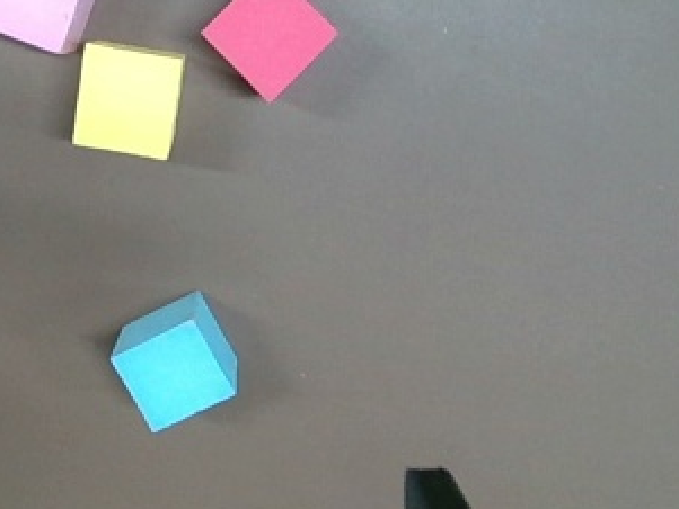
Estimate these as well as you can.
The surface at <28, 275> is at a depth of 60 cm.
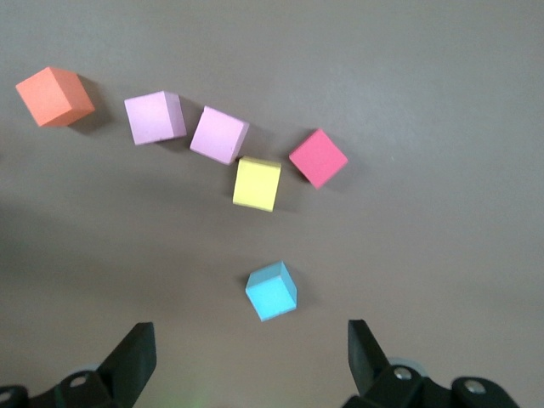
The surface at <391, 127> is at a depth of 50 cm.
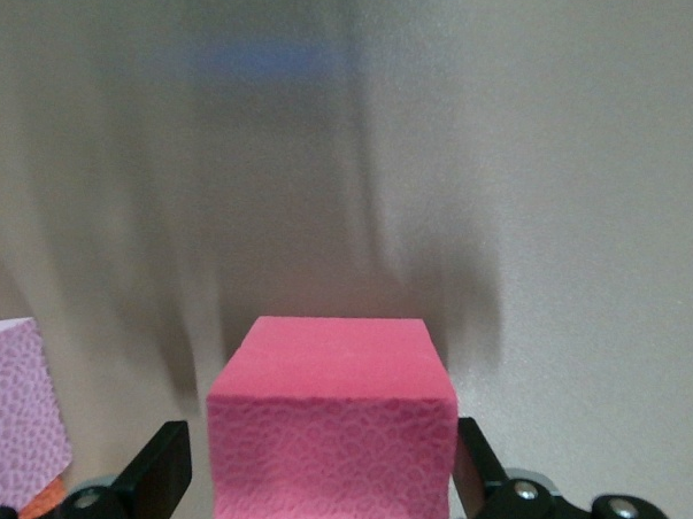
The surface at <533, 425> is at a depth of 17 cm.
